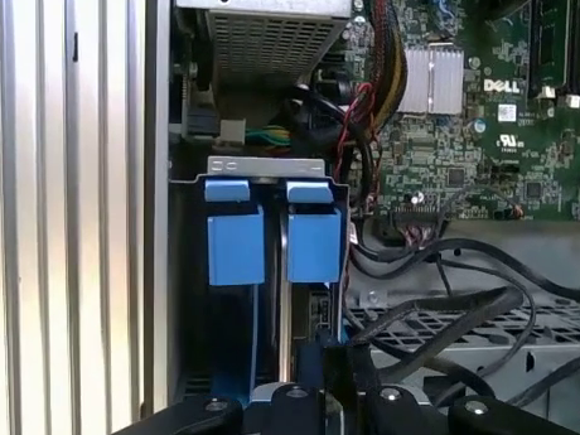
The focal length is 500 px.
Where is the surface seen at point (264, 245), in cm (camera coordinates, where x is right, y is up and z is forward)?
(-1.0, -1.1, 20.0)

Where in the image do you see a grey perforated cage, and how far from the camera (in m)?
(545, 343), 0.272 m

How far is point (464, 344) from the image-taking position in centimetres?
27.1

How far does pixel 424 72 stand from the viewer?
1.058ft

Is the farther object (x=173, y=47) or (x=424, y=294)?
(x=424, y=294)

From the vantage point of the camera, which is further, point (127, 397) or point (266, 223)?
point (127, 397)

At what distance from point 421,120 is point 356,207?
7.3cm

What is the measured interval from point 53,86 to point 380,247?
240 millimetres

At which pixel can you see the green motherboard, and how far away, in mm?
(520,129), 342 mm

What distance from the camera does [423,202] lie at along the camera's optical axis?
1.103 ft

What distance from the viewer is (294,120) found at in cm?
28.6

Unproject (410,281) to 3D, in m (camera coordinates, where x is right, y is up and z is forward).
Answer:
(0.084, -0.045, 0.348)

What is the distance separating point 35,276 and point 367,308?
0.221 metres

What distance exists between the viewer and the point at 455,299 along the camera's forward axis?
1.121 ft

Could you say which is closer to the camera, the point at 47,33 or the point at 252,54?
the point at 252,54

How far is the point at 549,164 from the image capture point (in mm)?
347

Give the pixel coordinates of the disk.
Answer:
(314, 246)

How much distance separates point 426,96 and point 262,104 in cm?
10.8

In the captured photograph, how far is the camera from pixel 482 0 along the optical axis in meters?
0.311

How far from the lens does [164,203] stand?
0.170m
